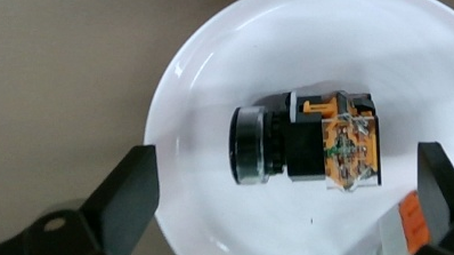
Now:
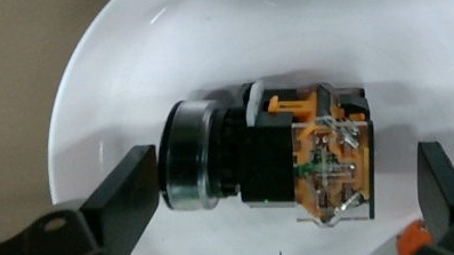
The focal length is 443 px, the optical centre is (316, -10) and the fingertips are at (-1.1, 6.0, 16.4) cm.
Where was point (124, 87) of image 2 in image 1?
[196, 97]
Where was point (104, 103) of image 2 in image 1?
[181, 109]
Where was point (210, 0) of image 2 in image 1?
[256, 33]
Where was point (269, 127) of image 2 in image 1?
[305, 123]
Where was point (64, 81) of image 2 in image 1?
[156, 94]
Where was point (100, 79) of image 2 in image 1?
[179, 92]
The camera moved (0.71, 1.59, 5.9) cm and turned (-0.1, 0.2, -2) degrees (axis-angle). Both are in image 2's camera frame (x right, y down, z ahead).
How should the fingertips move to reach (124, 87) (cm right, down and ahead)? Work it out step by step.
In image 1: (196, 97)
Lens distortion: small
Without the rotation = (196, 97) rotated by (0.1, -0.2, 2) degrees = (191, 92)
Parallax in x = 191 − 124 = 67 px
Pixels from centre = 191 − 316 = -125 px
Depth = (focal length × move right − pixels from centre × move ahead) / parallax = (443 × 0.71 − (-125) × 5.9) / 67 = (314.53 − (-737.5)) / 67 = 1052.03 / 67 = 15.7 cm
Right of the camera = (x − centre x) × depth / focal length = (124 − 316) × 15.7 / 443 = -6.8 cm
Down from the camera = (y − centre y) × depth / focal length = (87 − (-10)) × 15.7 / 443 = 3.4 cm
Offset = (right, down, depth) − fingertips = (-6.8, 3.4, 15.7) − (-1.1, 6.0, 16.4) = (-5.7, -2.6, -0.7) cm
Between the fingers? no
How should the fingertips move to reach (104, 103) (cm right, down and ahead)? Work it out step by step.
In image 1: (181, 109)
Lens distortion: small
Without the rotation = (181, 109) rotated by (0.1, -0.2, 2) degrees = (175, 103)
Parallax in x = 175 − 104 = 71 px
Pixels from centre = 175 − 316 = -141 px
Depth = (focal length × move right − pixels from centre × move ahead) / parallax = (443 × 0.71 − (-141) × 5.9) / 71 = (314.53 − (-831.9)) / 71 = 1146.43 / 71 = 16.1 cm
Right of the camera = (x − centre x) × depth / focal length = (104 − 316) × 16.1 / 443 = -7.7 cm
Down from the camera = (y − centre y) × depth / focal length = (103 − (-10)) × 16.1 / 443 = 4.1 cm
Offset = (right, down, depth) − fingertips = (-7.7, 4.1, 16.1) − (-1.1, 6.0, 16.4) = (-6.6, -1.9, -0.3) cm
Between the fingers? no
